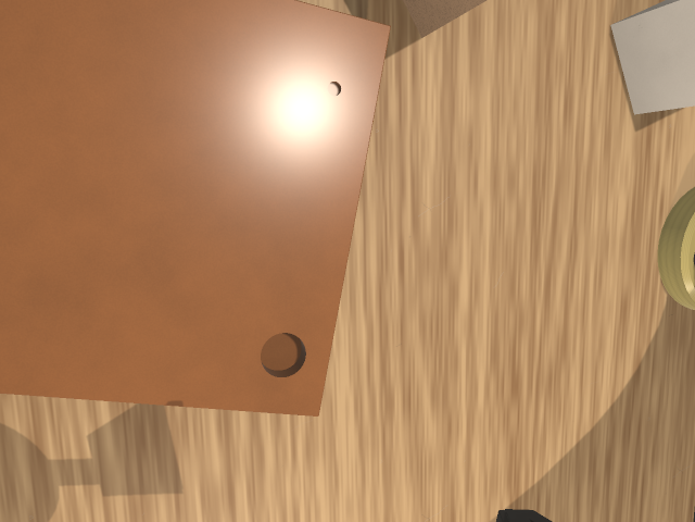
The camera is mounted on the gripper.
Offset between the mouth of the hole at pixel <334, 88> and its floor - 0.003 meters
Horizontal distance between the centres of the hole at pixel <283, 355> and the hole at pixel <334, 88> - 0.131 meters
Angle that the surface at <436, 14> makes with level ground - 90°
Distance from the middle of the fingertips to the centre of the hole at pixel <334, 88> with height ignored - 0.116 meters
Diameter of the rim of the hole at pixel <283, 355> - 0.023 meters
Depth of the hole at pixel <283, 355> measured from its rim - 0.010 meters
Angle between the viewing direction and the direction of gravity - 20°
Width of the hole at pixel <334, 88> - 0.007 meters
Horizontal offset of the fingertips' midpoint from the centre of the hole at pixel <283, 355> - 0.051 meters
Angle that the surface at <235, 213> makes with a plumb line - 90°
